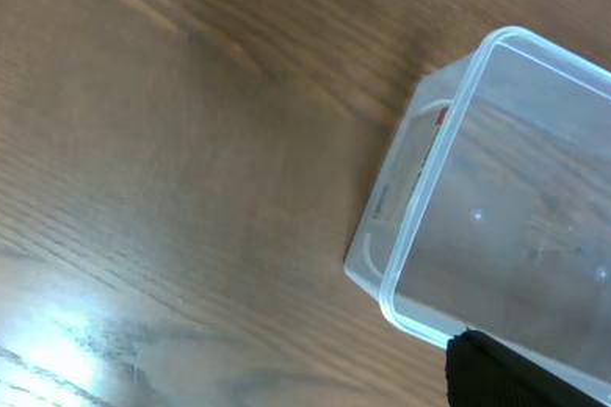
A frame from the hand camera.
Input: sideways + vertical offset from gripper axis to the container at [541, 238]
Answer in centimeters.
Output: 24 to the right / 14 down
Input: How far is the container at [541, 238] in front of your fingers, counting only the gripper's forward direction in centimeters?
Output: 26
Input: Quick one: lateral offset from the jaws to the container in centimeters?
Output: 24 to the right
